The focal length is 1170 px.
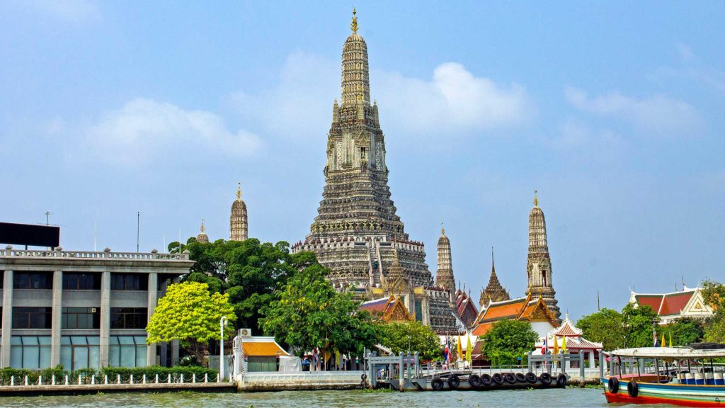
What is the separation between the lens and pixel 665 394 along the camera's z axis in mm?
50812

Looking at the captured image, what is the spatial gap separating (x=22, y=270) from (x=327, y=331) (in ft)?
61.0

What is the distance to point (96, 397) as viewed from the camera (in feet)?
197

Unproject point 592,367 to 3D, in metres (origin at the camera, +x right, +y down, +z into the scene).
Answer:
(15.68, 11.13, 79.62)

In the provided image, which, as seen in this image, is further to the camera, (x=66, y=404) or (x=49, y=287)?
(x=49, y=287)

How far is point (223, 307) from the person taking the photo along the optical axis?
239 feet

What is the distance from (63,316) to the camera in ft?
230

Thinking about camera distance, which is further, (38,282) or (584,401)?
(38,282)

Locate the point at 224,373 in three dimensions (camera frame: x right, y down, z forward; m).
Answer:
(-8.15, 9.99, 68.75)

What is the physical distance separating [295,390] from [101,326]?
13.1m

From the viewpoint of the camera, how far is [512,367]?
79500mm

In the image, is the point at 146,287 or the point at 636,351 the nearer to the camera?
the point at 636,351

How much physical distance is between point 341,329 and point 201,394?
11.1m

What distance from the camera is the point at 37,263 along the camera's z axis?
69.6m

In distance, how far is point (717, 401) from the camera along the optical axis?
159ft

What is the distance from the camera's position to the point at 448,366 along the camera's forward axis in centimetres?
7556

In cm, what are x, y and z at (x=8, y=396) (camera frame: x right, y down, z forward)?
(-1852, 1007, 6112)

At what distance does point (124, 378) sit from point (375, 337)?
16.2 m

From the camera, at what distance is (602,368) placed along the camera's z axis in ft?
196

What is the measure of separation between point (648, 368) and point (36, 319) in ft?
118

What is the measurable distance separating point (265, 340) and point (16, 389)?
1594cm
